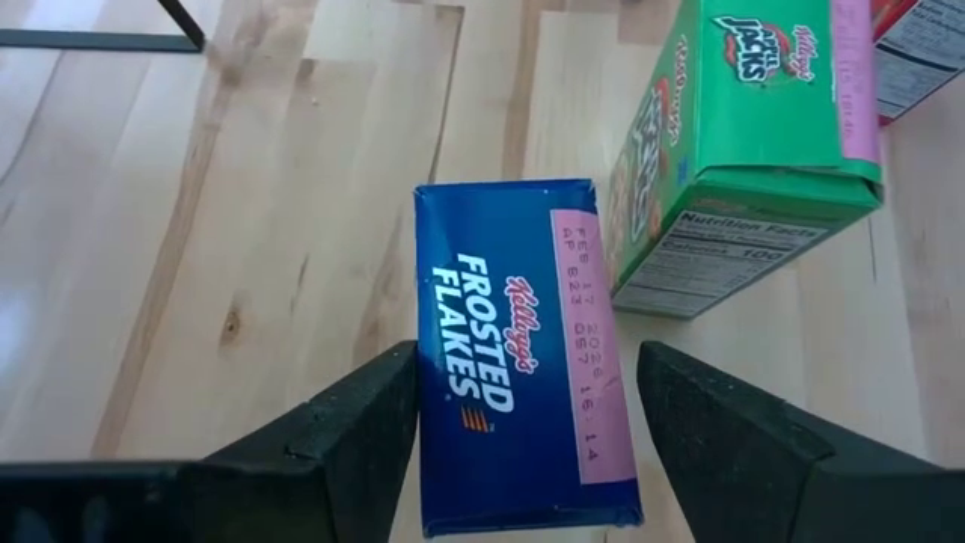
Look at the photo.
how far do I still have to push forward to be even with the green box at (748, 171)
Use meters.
0.015 m.
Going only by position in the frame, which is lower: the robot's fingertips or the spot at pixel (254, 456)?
The spot at pixel (254, 456).
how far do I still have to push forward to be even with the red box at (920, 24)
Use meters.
0.121 m.
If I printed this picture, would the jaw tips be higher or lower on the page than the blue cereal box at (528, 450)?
Higher.
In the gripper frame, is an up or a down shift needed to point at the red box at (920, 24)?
Up.
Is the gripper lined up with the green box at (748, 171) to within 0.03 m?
No.
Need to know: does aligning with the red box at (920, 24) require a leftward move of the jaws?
No.
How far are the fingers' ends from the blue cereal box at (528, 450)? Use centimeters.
2.4 cm.
